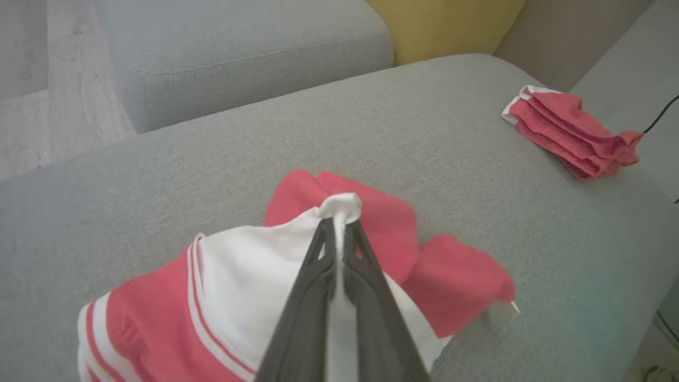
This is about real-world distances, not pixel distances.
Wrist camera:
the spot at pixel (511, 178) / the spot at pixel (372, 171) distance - 18.0 cm
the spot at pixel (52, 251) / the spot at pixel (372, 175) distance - 29.3 cm
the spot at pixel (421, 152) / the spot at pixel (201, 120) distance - 27.1 cm
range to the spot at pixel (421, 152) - 31.1 cm
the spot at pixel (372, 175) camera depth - 28.0 cm
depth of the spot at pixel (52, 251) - 20.2 cm
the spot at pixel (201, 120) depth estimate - 31.5 cm
